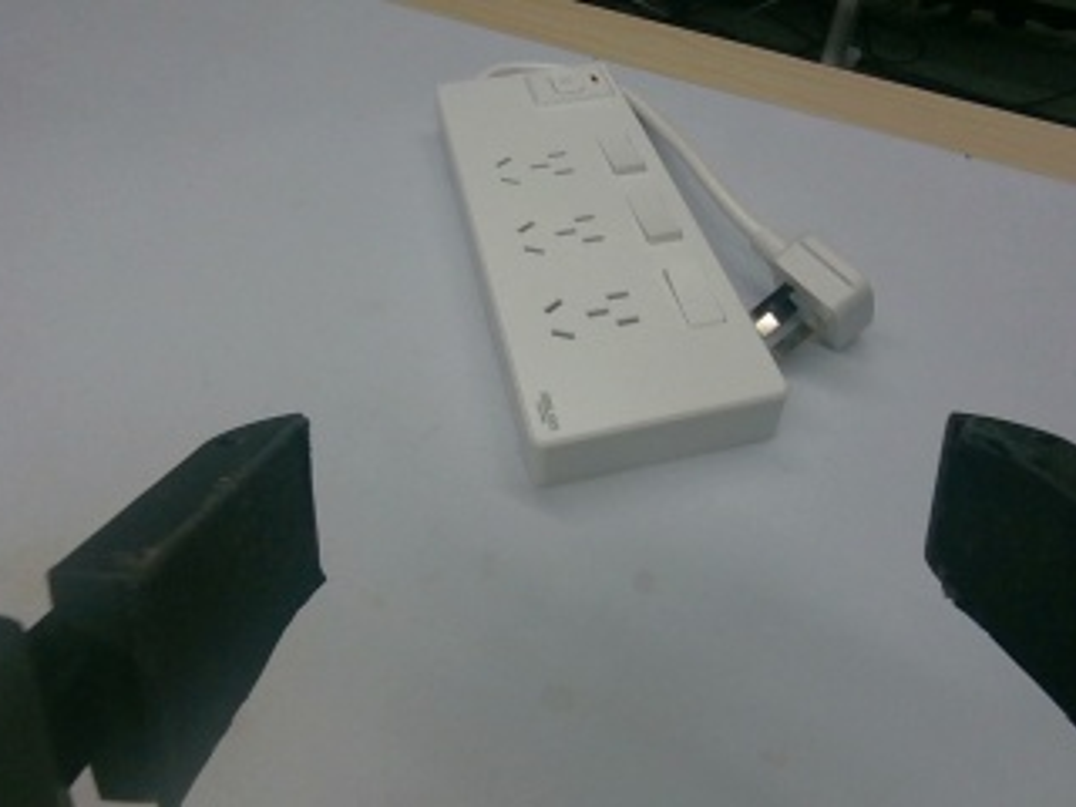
For the power strip, the width is 8.6 centimeters.
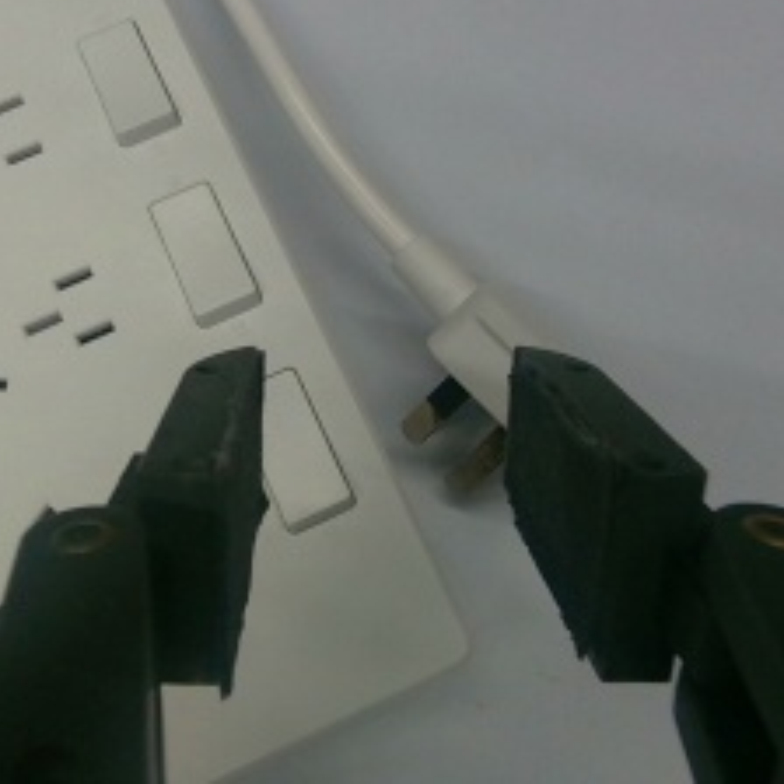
For the switch near (117, 57), the width is 1.4 centimeters.
